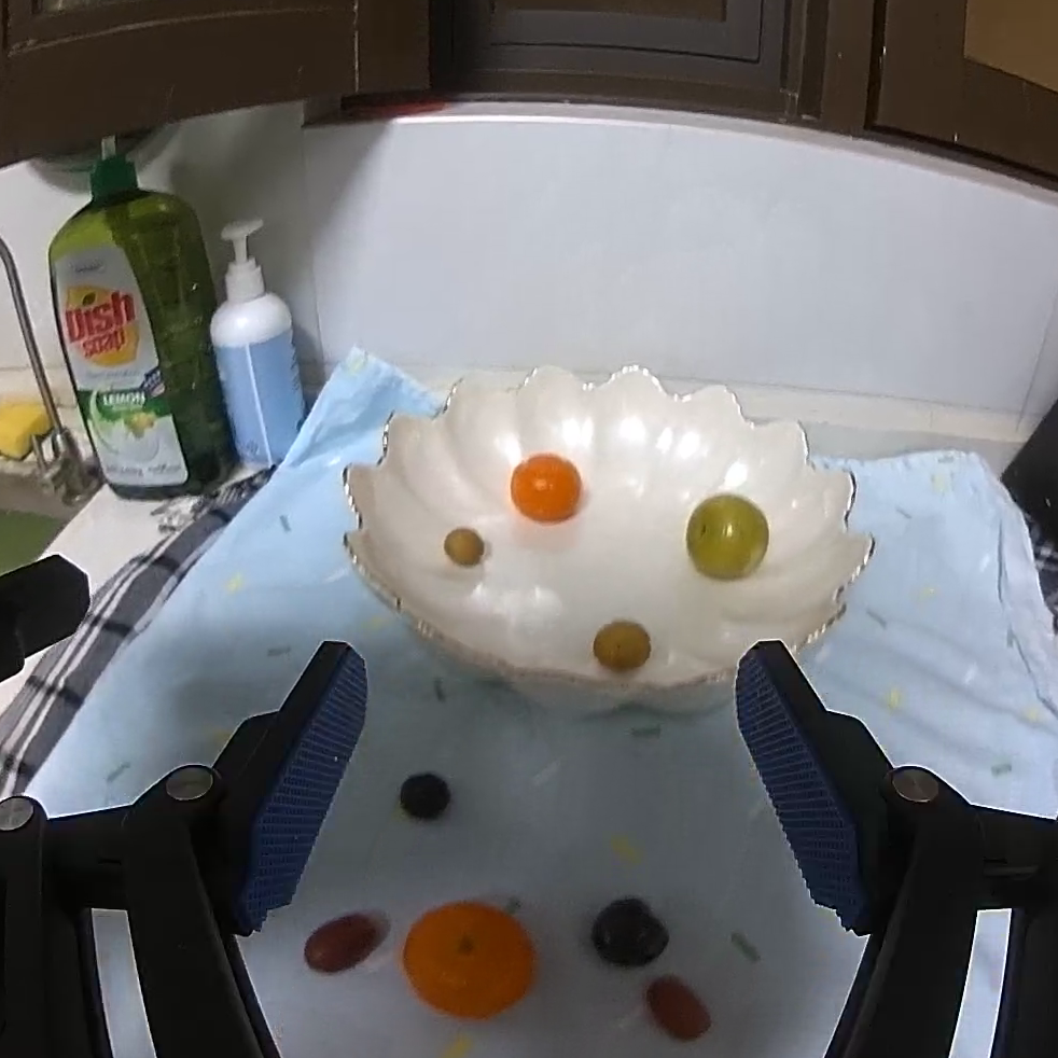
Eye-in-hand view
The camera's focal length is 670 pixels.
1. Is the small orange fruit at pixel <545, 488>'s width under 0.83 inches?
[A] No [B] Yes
[A] No
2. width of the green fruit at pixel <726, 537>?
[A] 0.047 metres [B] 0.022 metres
[A] 0.047 metres
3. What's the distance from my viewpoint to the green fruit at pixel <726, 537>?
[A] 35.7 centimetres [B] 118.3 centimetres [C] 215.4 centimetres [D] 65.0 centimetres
[A] 35.7 centimetres
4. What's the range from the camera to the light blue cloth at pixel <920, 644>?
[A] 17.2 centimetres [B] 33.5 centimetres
[B] 33.5 centimetres
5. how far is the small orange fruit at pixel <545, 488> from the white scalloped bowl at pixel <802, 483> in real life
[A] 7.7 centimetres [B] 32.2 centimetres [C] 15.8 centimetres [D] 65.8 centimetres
[C] 15.8 centimetres
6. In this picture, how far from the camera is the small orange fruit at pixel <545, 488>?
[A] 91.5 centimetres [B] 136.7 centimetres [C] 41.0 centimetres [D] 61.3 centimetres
[C] 41.0 centimetres
